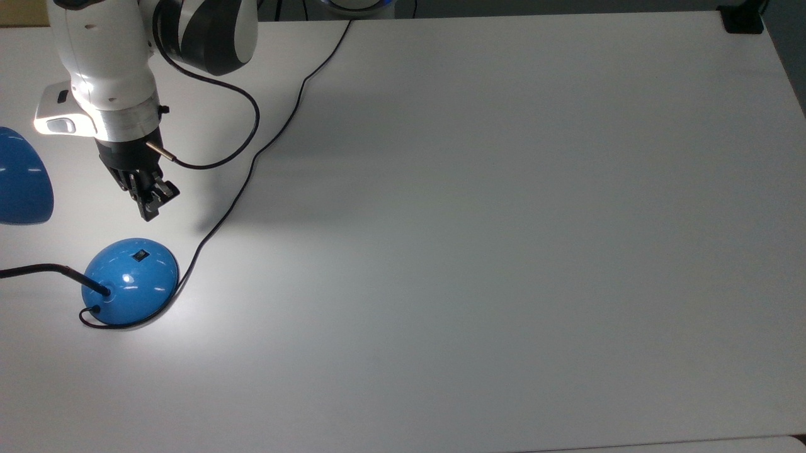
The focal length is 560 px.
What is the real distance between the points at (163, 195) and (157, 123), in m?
0.104
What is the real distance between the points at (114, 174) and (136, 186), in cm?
6.0
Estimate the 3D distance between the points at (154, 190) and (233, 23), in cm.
27.8
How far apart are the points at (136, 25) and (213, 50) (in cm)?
7.7
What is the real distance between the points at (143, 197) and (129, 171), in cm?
7.2
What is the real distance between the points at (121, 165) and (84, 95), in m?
0.105
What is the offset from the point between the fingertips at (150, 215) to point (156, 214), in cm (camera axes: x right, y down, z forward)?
1.4, -0.1, -1.0
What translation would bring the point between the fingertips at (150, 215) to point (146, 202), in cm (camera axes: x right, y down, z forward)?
1.5, -1.6, -4.4
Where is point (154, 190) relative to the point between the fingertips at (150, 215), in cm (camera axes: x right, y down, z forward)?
2.7, -3.3, -4.6
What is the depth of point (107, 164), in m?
0.685
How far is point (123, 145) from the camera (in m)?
0.660
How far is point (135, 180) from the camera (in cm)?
71.7
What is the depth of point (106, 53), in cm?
55.5
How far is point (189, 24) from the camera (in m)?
0.603
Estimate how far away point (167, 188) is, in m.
0.727
